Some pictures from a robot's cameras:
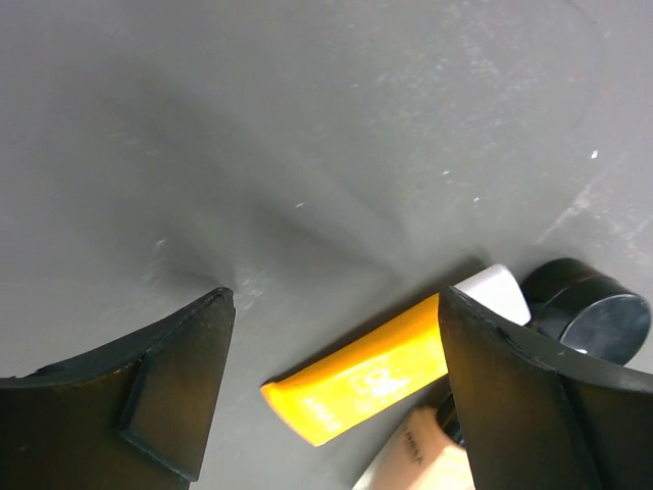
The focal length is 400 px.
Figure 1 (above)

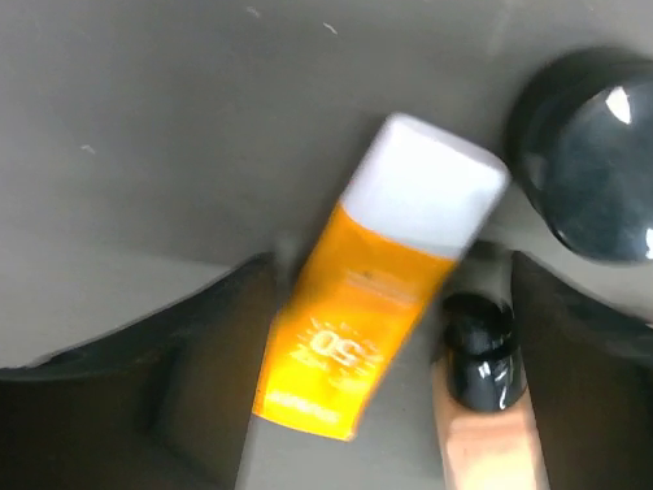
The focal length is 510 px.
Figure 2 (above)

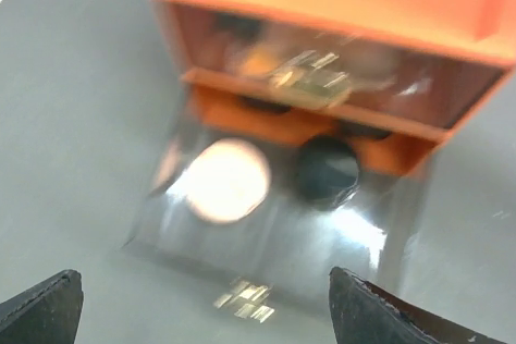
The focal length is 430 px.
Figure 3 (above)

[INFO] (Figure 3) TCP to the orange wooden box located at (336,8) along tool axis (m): 0.12
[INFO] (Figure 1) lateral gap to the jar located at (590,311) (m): right by 0.10
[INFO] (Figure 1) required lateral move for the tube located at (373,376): right
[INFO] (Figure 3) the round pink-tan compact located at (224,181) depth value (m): 0.31
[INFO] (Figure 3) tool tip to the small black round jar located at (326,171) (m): 0.17
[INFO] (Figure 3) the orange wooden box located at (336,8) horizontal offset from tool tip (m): right by 0.06
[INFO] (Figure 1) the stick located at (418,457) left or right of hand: right
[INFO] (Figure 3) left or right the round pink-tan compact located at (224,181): right
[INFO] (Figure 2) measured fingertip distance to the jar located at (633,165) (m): 0.07
